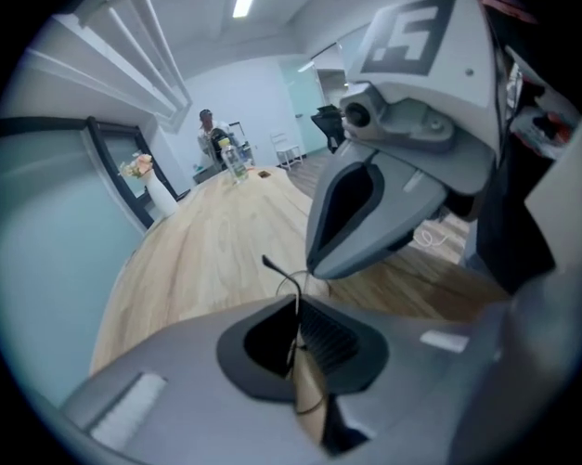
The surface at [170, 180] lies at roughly 152 centimetres from the camera.
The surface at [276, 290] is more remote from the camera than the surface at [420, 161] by 9 centimetres.
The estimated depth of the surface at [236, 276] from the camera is 18 centimetres.
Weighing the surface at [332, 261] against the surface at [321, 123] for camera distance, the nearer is the surface at [332, 261].
